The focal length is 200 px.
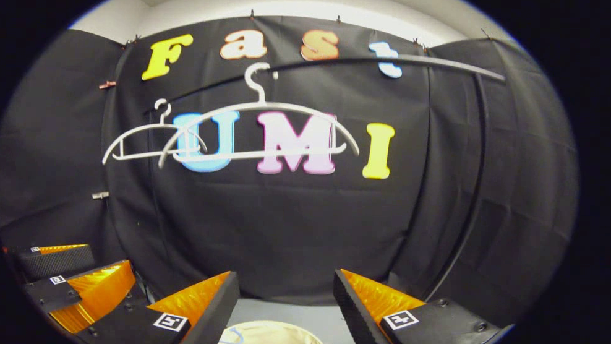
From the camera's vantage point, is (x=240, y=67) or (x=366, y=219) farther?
(x=366, y=219)

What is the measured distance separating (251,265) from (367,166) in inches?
31.12

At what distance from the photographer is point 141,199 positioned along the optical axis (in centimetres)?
75.3

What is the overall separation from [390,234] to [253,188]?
772 mm

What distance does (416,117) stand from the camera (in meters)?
0.940

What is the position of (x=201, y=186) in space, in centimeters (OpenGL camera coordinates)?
(-46.1, -6.8, -79.0)

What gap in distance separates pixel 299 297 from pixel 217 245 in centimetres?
57.8

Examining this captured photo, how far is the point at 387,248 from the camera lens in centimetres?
97.0

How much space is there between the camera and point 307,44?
78.9 cm

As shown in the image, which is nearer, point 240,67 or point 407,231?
point 240,67

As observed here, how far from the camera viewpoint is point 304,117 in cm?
85.3

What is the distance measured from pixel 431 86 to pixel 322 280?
4.681 ft

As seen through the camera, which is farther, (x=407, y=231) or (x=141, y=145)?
(x=407, y=231)

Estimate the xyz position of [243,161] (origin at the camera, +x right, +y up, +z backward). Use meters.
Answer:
(-0.262, 0.055, -0.809)

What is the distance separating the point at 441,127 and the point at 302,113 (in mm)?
793

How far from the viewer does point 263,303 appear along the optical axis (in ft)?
2.884

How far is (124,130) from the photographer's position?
0.659m

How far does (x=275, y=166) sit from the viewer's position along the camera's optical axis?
83.1 cm

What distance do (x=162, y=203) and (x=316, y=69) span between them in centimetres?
104.0

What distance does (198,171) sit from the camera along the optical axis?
779 mm

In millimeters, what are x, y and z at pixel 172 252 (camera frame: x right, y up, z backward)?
(-715, -492, -814)
